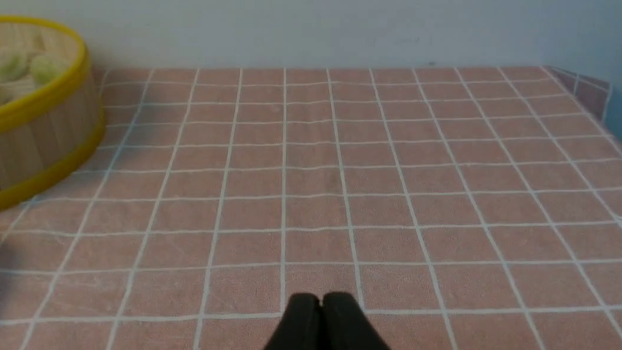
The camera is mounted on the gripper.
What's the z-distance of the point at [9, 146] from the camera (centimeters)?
The point at [9, 146] is at a depth of 38.5 cm.
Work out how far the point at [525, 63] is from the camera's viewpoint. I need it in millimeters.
The camera is separated from the point at [525, 63] by 622 mm.
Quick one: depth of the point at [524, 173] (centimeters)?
The point at [524, 173] has a depth from the camera of 43.7 cm.
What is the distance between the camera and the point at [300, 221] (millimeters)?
Along the camera's viewing axis, the point at [300, 221] is 383 mm out.
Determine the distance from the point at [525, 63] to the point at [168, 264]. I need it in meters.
Between the point at [525, 63] and the point at [168, 264], the distance is 0.472 m.
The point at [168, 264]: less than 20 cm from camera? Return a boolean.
False
